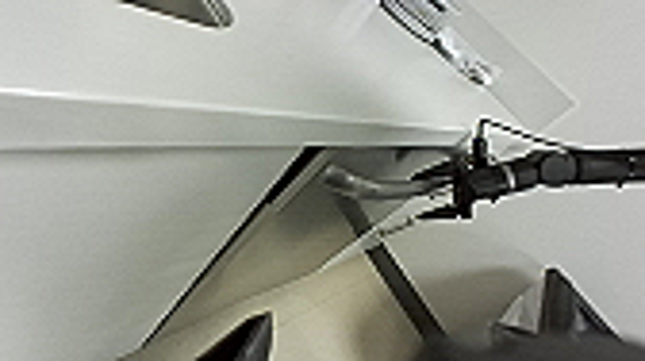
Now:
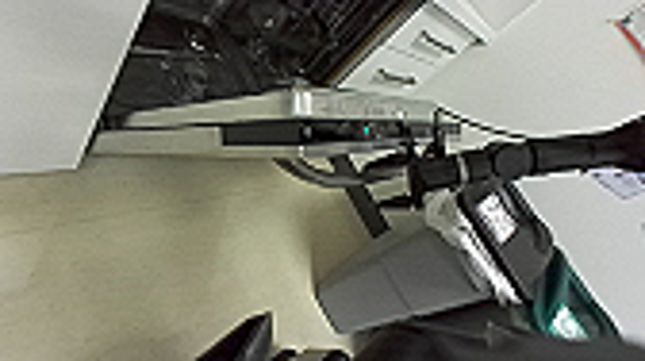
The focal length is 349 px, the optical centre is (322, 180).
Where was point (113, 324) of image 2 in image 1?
out of view
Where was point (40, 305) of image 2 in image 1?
out of view
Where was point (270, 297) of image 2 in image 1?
out of view
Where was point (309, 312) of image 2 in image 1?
out of view
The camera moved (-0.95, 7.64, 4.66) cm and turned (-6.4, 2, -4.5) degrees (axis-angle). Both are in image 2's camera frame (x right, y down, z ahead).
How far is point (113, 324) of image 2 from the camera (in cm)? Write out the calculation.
Match in image 1: out of view, so can't triangulate
Estimated depth ≈ 82.2 cm
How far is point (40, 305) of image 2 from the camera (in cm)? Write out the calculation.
Match in image 1: out of view, so can't triangulate
Estimated depth ≈ 76.2 cm
